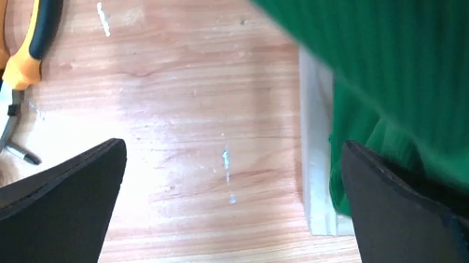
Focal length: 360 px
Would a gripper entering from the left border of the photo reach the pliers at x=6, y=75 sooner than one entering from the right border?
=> yes
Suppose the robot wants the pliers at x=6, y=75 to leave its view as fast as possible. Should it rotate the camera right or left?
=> right
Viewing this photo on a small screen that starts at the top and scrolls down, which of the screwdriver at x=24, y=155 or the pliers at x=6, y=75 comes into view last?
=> the screwdriver
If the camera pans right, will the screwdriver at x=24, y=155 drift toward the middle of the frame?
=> no
